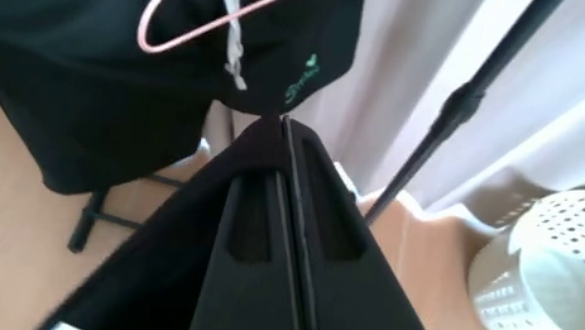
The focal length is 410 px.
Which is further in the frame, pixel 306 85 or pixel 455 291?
pixel 455 291

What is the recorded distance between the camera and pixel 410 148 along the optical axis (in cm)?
101.0

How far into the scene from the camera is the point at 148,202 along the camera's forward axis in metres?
1.283

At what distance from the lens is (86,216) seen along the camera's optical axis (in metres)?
1.218

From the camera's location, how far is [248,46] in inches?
19.94

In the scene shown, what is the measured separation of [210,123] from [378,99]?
0.444 m

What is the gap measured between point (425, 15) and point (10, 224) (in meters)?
1.283

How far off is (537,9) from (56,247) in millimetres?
1297

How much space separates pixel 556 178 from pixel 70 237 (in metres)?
1.326

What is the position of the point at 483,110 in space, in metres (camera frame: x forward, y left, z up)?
(0.902, -0.396, 0.115)

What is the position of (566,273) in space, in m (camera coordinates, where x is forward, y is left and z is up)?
(1.258, -0.772, -0.307)

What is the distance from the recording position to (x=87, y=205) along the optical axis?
123.8 centimetres

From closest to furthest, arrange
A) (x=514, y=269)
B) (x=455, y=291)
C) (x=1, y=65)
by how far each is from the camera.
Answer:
1. (x=1, y=65)
2. (x=514, y=269)
3. (x=455, y=291)

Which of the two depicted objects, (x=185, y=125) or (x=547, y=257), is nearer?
(x=185, y=125)

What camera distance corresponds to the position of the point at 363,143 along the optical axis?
1.122 meters

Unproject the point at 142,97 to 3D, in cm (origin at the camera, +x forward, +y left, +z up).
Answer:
(46.1, 17.3, 7.7)

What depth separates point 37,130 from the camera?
1.390 feet

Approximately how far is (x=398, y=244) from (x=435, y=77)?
0.679 m

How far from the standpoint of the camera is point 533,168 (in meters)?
1.029

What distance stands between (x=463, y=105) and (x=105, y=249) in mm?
1093

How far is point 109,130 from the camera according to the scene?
0.471 meters

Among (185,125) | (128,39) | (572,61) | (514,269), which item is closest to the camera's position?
(128,39)

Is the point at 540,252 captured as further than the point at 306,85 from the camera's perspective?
Yes
